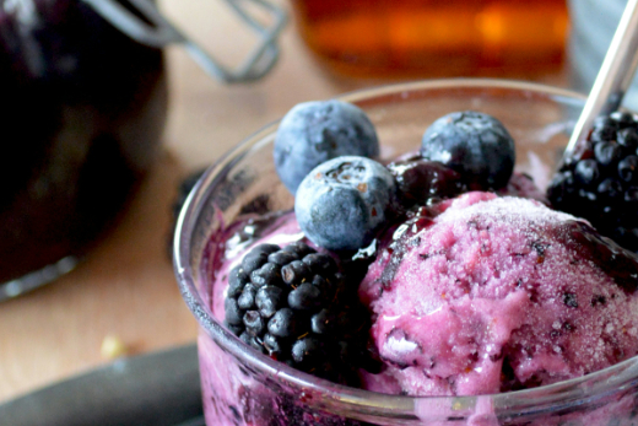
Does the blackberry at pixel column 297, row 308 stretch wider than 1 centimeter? yes
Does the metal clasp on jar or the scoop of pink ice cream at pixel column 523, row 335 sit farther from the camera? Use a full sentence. Depth comparison of the metal clasp on jar and the scoop of pink ice cream at pixel column 523, row 335: the farther is the metal clasp on jar.
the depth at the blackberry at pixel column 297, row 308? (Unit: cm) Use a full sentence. The z-distance from the camera to the blackberry at pixel column 297, row 308 is 31.3 centimeters.
